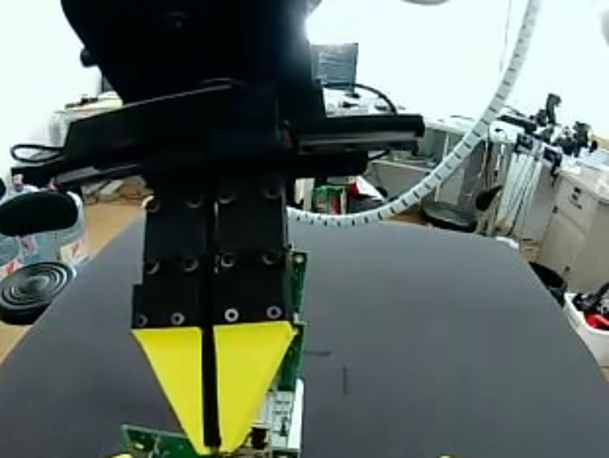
Work out whether the spot at pixel column 351, row 102 or the spot at pixel column 212, row 306 is the more distant one.
A: the spot at pixel column 351, row 102
B: the spot at pixel column 212, row 306
Answer: A: the spot at pixel column 351, row 102
Looking at this photo, what's the depth of the spot at pixel column 282, row 91?
A: 28 centimeters
B: 14 centimeters
Answer: B: 14 centimeters
How far does the camera sit from the spot at pixel column 498, row 49?
A: 267 centimeters
B: 167 centimeters
C: 426 centimeters
D: 105 centimeters
Answer: A: 267 centimeters
Please report the distance between the lens and the spot at pixel column 85, row 157.
A: 13 centimeters
B: 7 centimeters
C: 9 centimeters
Answer: A: 13 centimeters
Which one's further back, the spot at pixel column 136, row 329 or the spot at pixel column 559, row 63?
A: the spot at pixel column 136, row 329
B: the spot at pixel column 559, row 63
Answer: B: the spot at pixel column 559, row 63
Estimate the real-world distance between the spot at pixel column 498, row 49 and the spot at pixel column 559, row 63.
A: 74 centimeters
B: 51 centimeters
Answer: B: 51 centimeters
